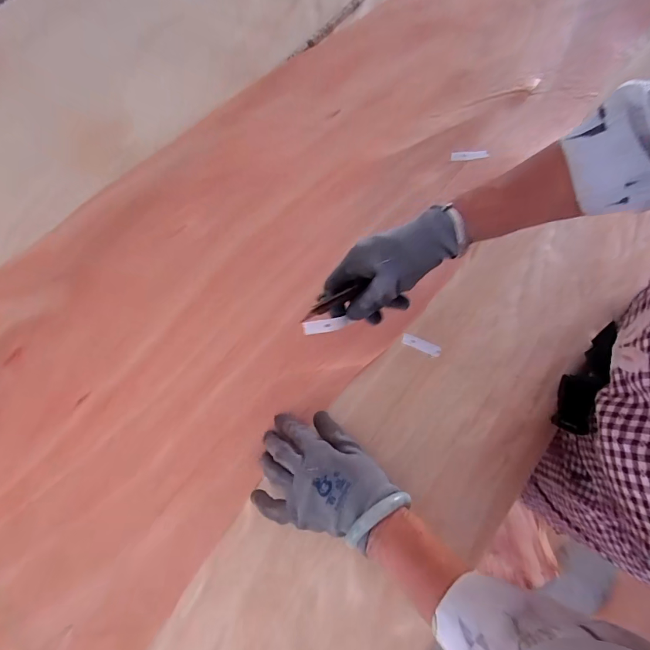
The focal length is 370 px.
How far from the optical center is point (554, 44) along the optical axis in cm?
58.2

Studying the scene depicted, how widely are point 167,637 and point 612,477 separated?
1.450 ft

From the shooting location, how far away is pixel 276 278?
19.64 inches

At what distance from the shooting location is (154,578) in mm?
393

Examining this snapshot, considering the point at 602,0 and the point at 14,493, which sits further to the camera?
the point at 602,0

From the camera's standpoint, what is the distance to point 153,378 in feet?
1.523

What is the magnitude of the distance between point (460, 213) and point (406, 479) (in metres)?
0.283

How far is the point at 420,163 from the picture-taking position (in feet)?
1.724

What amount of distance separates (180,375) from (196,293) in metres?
0.112

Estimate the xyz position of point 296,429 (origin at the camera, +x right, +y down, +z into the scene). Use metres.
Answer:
(-0.031, 0.113, 0.398)

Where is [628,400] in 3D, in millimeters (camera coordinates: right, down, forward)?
(234, 58, 283)

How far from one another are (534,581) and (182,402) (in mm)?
1128

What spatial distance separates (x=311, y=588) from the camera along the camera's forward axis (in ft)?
1.267

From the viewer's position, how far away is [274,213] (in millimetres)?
515

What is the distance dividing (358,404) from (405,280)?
0.168m

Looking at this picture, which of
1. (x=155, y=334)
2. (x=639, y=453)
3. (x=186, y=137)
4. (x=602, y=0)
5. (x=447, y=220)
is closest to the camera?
(x=639, y=453)

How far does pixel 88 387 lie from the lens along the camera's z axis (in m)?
0.466

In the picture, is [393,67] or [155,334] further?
[393,67]

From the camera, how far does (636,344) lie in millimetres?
274

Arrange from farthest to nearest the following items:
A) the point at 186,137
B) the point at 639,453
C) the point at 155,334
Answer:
the point at 186,137 → the point at 155,334 → the point at 639,453

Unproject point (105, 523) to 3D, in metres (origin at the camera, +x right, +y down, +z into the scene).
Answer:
(-0.246, 0.223, 0.411)

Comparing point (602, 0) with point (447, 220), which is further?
point (602, 0)

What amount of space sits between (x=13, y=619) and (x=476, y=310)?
2.023 ft
